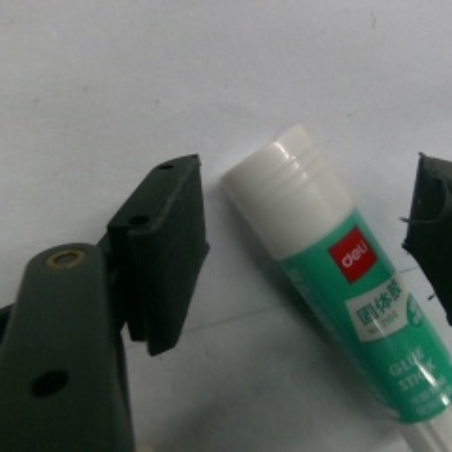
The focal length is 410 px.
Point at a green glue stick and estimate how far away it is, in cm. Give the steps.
Location: (290, 196)
Edge pixels: (324, 326), (397, 276)
Size in the image = √((397 - 324)² + (326 - 276)²) = 88 px
True size ≈ 2.2 cm
Distance from the camera = focal length · true size / size in the image = 410 · 2.2 / 88 = 10.3 cm
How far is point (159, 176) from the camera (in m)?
0.090
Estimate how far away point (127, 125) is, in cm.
10.8
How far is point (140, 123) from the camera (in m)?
0.109
